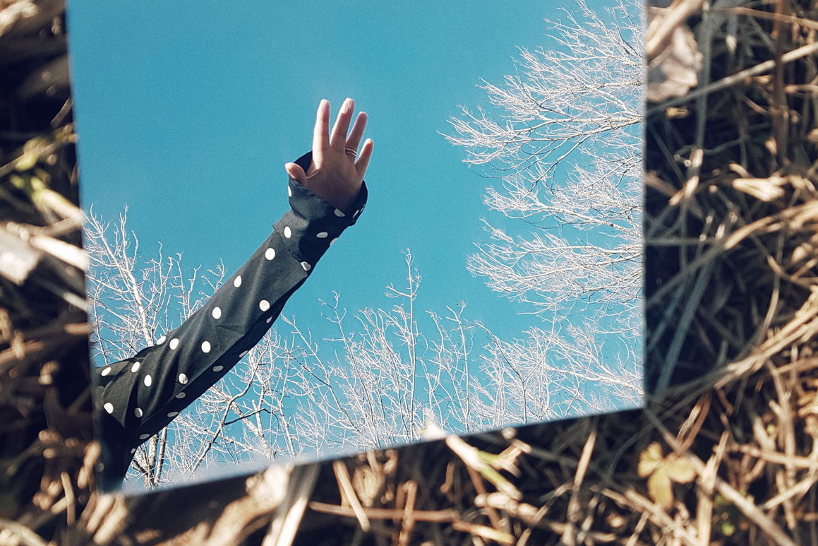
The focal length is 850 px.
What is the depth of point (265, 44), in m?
0.297
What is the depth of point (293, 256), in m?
0.302
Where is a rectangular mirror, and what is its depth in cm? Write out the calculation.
Position in the image: (422, 252)
Endpoints: (92, 220), (639, 202)
Apparent span = √((639 − 92)² + (220 − 202)²) = 547 px
Actual span ≈ 20.0 cm
Depth = focal length × actual span / apparent span = 850 × 20.0 / 547 = 31.1 cm
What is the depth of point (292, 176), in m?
0.300
